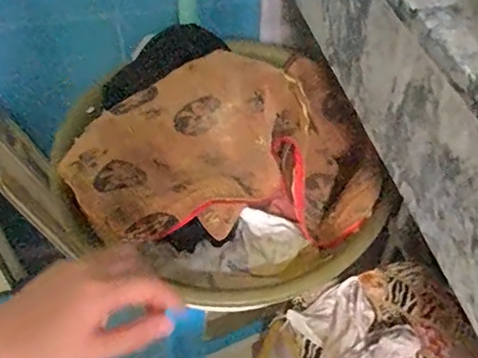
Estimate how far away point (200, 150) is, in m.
0.519
